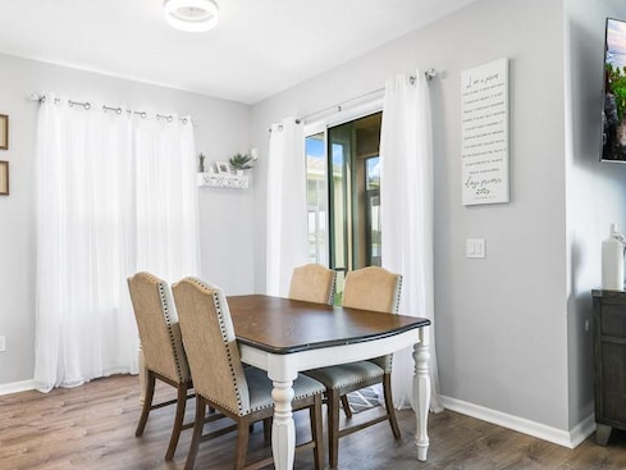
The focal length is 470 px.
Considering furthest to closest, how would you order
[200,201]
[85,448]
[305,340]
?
[200,201], [85,448], [305,340]

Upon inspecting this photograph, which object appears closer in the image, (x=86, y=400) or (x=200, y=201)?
(x=86, y=400)

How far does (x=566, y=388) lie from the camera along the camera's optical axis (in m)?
2.63

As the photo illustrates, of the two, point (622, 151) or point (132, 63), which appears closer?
point (622, 151)

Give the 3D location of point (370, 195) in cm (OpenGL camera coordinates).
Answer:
(51, 35, -426)

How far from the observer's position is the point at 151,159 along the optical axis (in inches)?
163

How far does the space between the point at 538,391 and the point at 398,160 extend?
1659mm

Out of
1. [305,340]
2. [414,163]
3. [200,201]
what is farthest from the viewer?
[200,201]

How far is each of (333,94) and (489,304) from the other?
7.05ft

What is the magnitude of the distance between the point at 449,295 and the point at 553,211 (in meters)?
0.82

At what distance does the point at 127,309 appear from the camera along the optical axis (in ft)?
13.0

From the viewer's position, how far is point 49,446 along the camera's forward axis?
2.54 m

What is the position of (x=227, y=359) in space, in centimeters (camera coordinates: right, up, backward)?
(-36, -52, -195)

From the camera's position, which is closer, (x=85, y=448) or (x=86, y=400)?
(x=85, y=448)

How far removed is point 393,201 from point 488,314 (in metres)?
0.96

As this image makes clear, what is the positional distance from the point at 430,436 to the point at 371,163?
2394 millimetres

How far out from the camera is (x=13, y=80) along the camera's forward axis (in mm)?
3513

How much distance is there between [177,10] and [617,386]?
3231mm

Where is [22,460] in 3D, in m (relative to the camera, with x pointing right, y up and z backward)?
(-1.53, -1.18, -2.37)

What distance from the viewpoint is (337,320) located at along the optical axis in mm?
2405

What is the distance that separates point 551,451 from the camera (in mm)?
2554

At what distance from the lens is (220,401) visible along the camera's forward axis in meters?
2.06

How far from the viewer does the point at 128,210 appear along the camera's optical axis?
4.02 m
